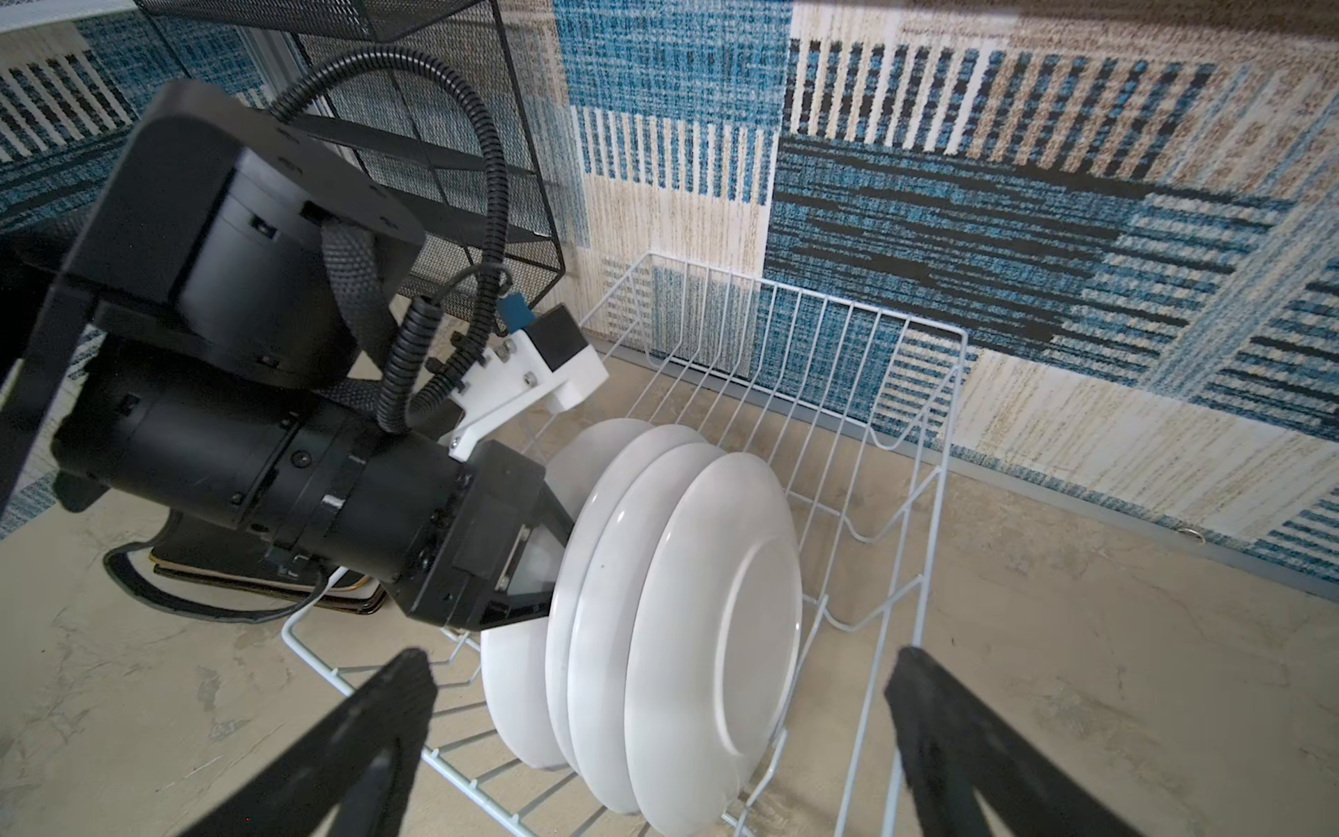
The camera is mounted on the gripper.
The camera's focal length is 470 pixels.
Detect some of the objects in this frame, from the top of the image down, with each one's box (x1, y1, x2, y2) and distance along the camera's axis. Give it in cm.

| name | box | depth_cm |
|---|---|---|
| black metal mesh shelf | [296, 0, 566, 319] | 58.9 |
| white wire dish rack | [283, 253, 968, 837] | 52.4 |
| white plate | [624, 453, 801, 837] | 23.3 |

